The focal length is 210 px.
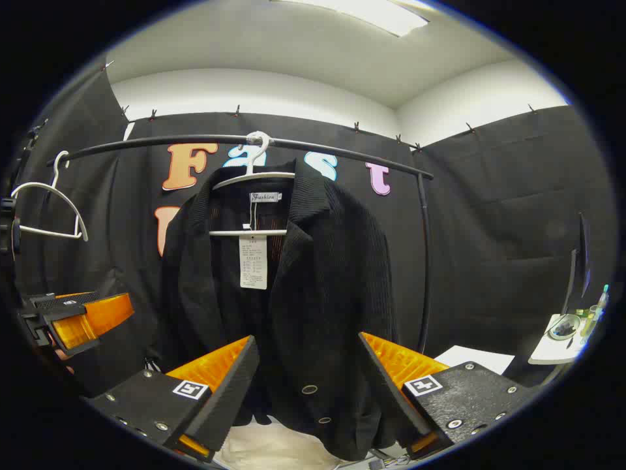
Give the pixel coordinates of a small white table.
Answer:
(551,352)

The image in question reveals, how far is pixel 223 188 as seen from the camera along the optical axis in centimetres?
33.4

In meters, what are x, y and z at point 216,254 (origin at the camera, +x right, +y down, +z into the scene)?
(-0.155, 0.035, 0.310)

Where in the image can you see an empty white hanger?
(52, 202)

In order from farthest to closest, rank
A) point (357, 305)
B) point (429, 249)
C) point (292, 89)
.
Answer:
point (292, 89) > point (429, 249) > point (357, 305)

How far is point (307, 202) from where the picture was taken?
237mm

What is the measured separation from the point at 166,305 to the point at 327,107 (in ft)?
6.982

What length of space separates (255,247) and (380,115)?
247.5cm

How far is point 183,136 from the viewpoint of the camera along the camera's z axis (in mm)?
282

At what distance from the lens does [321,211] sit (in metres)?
0.234

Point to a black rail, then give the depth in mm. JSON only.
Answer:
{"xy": [199, 140], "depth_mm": 299}

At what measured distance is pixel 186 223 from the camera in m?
0.315

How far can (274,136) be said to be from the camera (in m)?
1.061

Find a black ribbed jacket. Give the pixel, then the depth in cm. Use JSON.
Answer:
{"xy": [310, 281], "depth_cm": 23.7}

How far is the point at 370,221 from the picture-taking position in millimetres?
244

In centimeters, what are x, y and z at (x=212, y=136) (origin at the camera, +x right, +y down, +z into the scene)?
(-17.9, -20.3, 30.7)

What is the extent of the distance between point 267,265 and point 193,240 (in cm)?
12.2

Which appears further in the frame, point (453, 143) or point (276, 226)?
point (453, 143)

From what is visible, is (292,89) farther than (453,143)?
Yes

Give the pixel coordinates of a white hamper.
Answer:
(270, 450)

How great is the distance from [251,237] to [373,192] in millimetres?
1073

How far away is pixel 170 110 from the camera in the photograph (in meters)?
0.983
